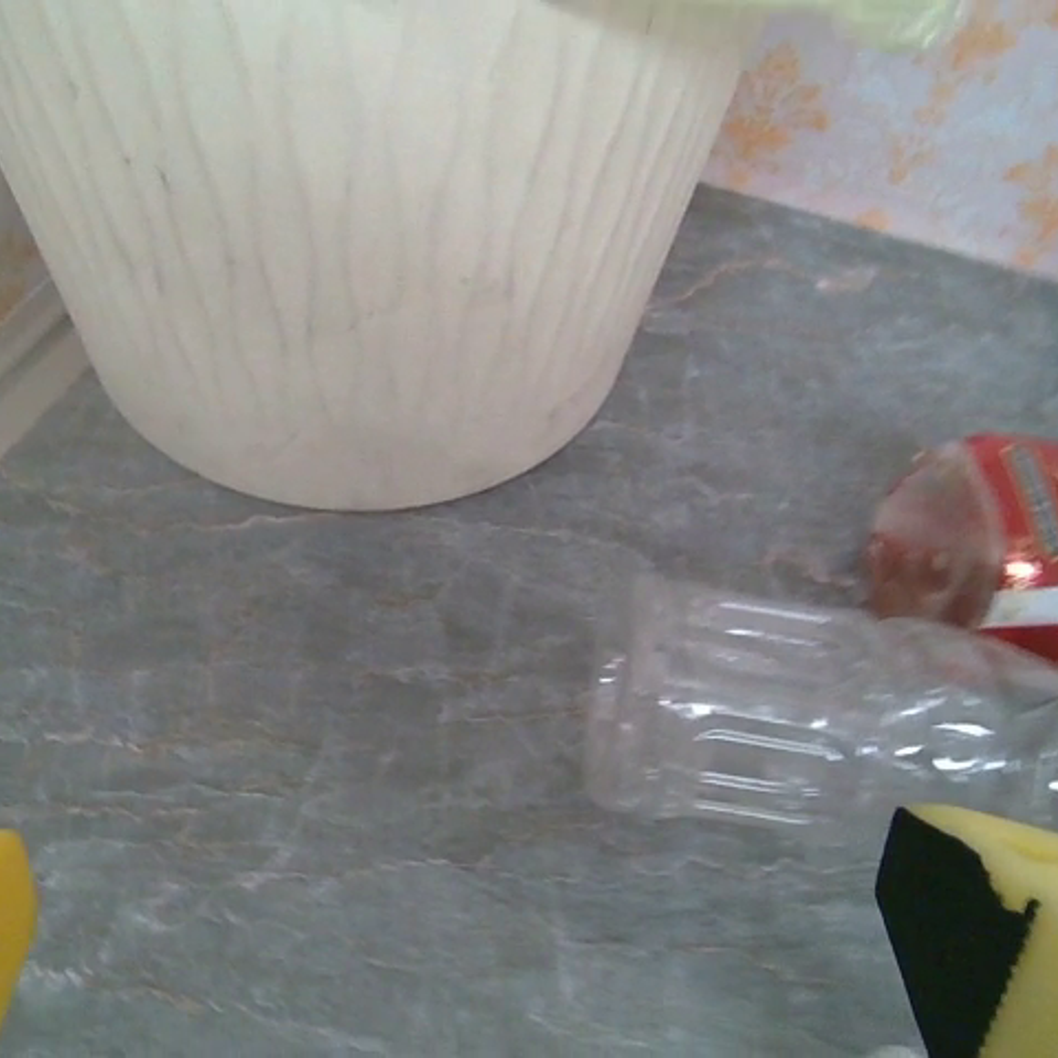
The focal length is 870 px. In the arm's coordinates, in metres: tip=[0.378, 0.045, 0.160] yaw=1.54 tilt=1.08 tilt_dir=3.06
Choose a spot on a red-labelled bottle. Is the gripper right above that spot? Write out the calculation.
Red-labelled bottle: pixel (1048, 554)
Spot straight below the gripper: (395, 1024)
Gap right in the image ≈ 0.167 m
Gap up in the image ≈ 0.104 m
Image right, in the arm's axes = (cos(yaw), sin(yaw)) = (cos(1.54), sin(1.54)) = (0.031, 1.000)
Image up, in the arm's axes = (-sin(yaw), cos(yaw)) = (-1.000, 0.031)
Move = gap right × image right + gap up × image up = 0.167 × (0.031, 1.000) + 0.104 × (-1.000, 0.031) = (-0.099, 0.170) m
Target = tip + move = (0.378, 0.045) + (-0.099, 0.170) = (0.279, 0.215) m
Distance to move = √((-0.099)² + 0.170²) = 0.197 m
Lined up (within 0.02 m)? 0.197 ≥ 0.02, so no
